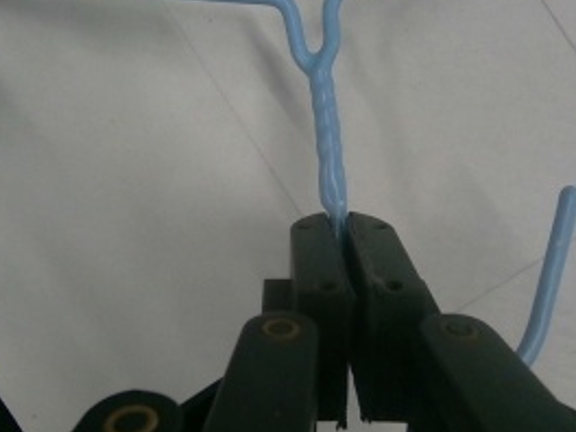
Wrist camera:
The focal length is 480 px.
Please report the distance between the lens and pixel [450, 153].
13.7 centimetres.
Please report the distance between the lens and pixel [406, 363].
7.4 centimetres.
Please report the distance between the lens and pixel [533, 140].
13.6 centimetres.
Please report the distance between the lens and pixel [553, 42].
13.6 centimetres.
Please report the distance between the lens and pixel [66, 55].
14.5 centimetres.
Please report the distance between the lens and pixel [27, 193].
14.5 centimetres.
